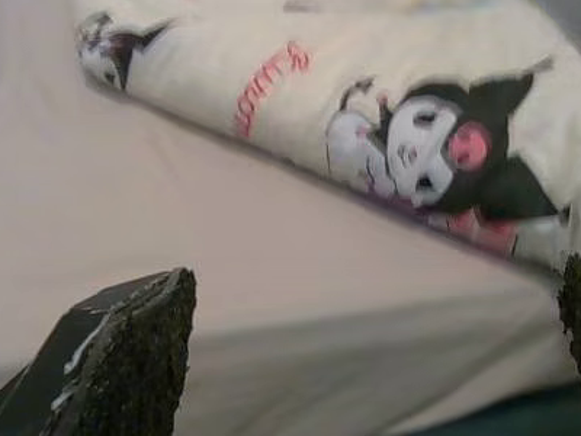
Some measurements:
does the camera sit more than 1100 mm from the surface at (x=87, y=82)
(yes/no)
no
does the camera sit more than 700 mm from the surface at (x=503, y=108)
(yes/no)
no
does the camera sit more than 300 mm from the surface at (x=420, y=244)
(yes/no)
yes
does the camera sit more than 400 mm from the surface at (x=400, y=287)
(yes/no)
yes
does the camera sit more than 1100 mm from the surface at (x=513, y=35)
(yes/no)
no
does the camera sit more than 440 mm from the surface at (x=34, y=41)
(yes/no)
yes
